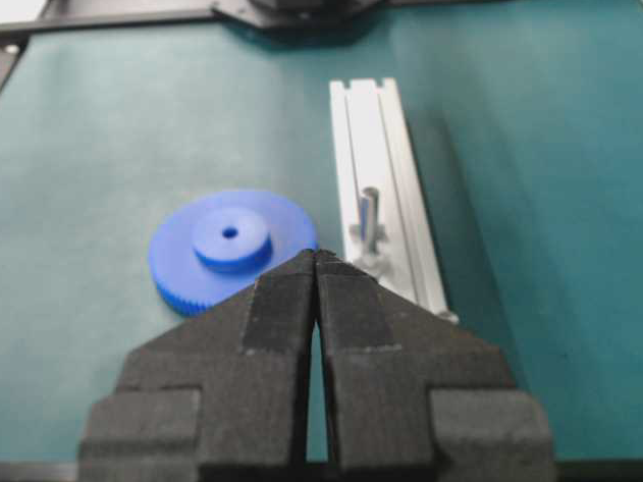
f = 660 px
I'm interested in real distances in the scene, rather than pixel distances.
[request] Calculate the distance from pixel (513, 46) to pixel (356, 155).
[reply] 252 millimetres
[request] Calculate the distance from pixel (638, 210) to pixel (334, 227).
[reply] 225 millimetres
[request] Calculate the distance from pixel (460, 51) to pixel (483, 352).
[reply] 619 millimetres
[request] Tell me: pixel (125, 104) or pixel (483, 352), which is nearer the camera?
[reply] pixel (483, 352)
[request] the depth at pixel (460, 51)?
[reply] 667 millimetres
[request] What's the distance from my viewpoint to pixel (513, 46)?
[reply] 670 millimetres
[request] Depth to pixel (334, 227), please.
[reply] 498 millimetres
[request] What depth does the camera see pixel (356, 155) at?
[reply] 528 millimetres
